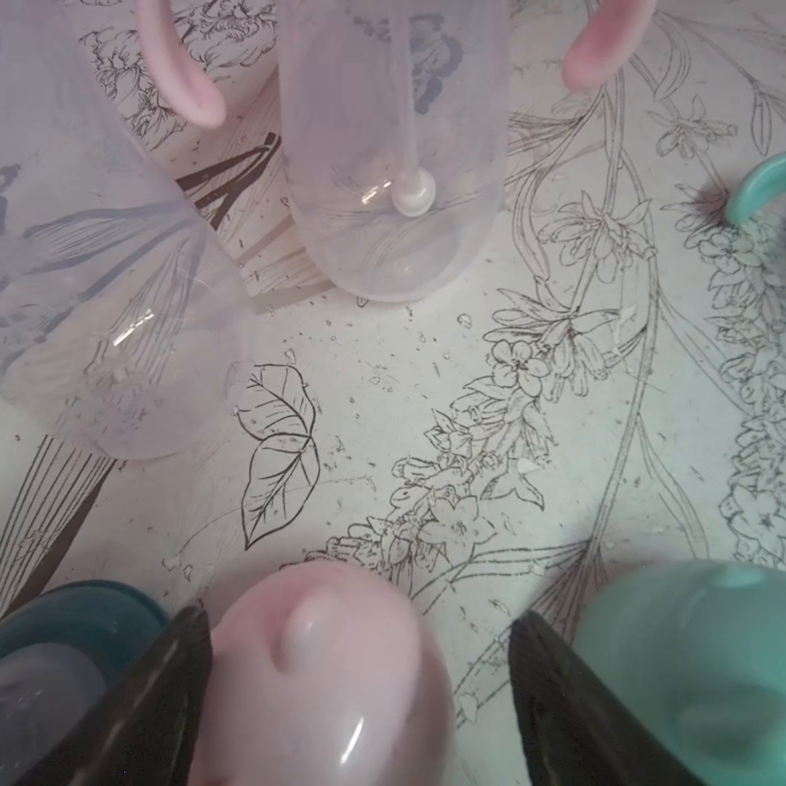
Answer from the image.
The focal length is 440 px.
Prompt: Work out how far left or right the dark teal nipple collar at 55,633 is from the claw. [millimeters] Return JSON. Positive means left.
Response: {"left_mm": 83}

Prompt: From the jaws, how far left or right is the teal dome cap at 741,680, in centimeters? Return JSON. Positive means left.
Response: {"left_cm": -7.4}

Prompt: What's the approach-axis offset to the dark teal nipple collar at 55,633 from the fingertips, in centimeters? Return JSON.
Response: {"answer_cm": 1.6}

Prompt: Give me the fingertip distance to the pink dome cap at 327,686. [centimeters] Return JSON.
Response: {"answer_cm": 1.3}

